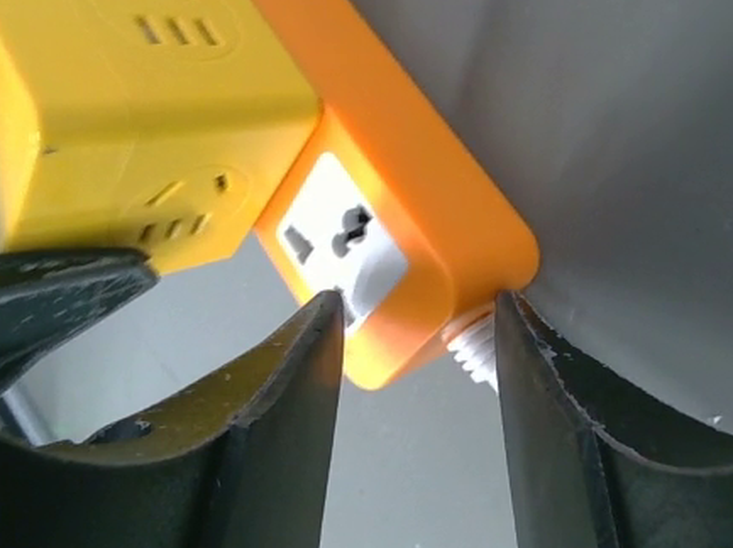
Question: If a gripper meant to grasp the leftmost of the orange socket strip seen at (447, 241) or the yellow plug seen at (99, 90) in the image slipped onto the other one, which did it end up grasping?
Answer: the orange socket strip

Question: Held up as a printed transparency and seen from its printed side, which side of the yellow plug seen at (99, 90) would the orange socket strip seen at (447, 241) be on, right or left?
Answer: right

